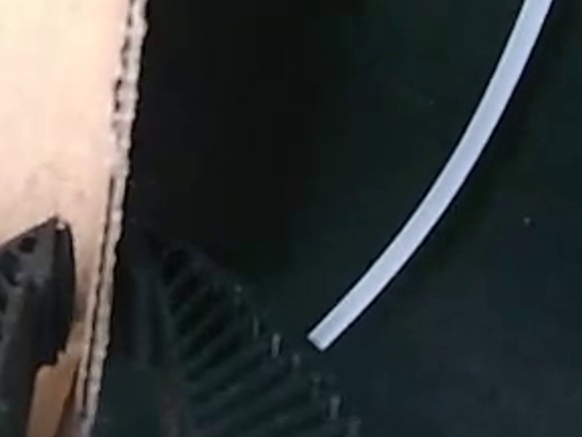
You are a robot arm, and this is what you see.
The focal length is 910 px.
**Which is more close to camera, the spot at pixel column 419, row 293 or the spot at pixel column 170, row 333?**
spot at pixel column 170, row 333

**How far is the spot at pixel column 419, row 293 away from the spot at pixel column 248, row 276? I need it in m.**
0.027

**Give me the range from the camera to the spot at pixel column 210, row 91. I need it in m.**
0.140

**Along the viewing direction, how far away is the spot at pixel column 303, row 282? I need it in m.**
0.148

**Need depth of the spot at pixel column 391, row 315 from the camera. I need it in m.**
0.150

**How far does the camera sit from the spot at pixel column 480, row 164? I need it in m.**
0.145

**How far is the spot at pixel column 248, row 276 from me, looking through this camera? I need it in m.**
0.147

